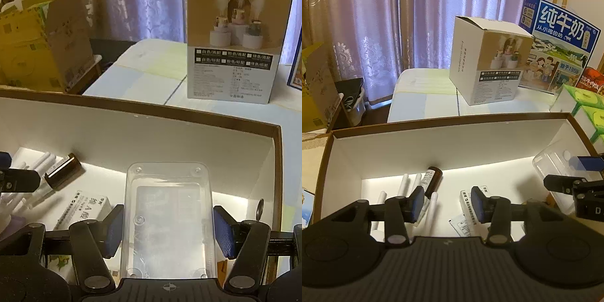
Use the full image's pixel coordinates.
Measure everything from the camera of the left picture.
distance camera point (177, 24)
From the viewpoint of this photo, point (177, 24) is 132.1 centimetres away.
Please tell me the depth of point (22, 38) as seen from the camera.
In camera coordinates, point (22, 38) has a depth of 85.1 centimetres.
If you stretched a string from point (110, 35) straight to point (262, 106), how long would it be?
The real-world distance between point (110, 35) and point (262, 106) is approximately 148.9 centimetres.
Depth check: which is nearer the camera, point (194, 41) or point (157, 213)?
Comparing point (194, 41) and point (157, 213), the smaller distance from the camera belongs to point (157, 213).
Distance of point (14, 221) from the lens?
As far as I can tell, point (14, 221) is 27.0 centimetres from the camera.
